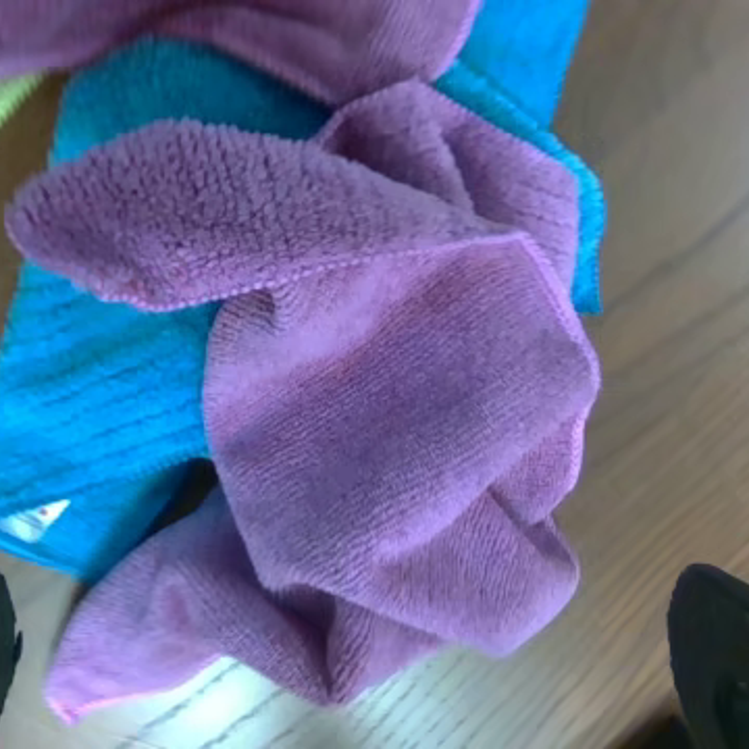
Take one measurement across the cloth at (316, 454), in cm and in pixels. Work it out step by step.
Actual size ≈ 14.5 cm
Opposite edges: (288, 142), (338, 700)
Apparent size = sqrt((338 - 288)^2 + (700 - 142)^2) = 560 px
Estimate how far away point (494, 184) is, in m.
0.202
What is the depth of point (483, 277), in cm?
18.8
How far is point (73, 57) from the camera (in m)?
0.203
